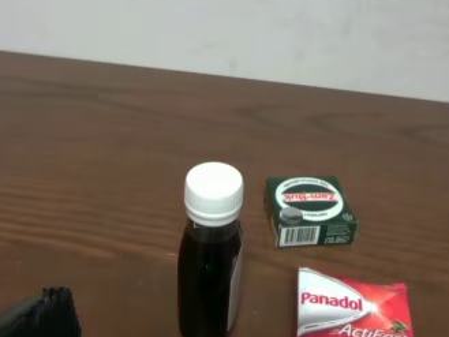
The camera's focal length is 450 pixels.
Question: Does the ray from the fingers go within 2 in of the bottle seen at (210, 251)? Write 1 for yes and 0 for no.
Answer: 0

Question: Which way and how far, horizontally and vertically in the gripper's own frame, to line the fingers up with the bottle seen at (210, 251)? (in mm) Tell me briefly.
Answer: It's 33 mm left and 76 mm down.

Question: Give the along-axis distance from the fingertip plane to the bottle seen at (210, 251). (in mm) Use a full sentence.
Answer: Along where the gripper points, the separation between its tips and the bottle seen at (210, 251) is 112 mm.

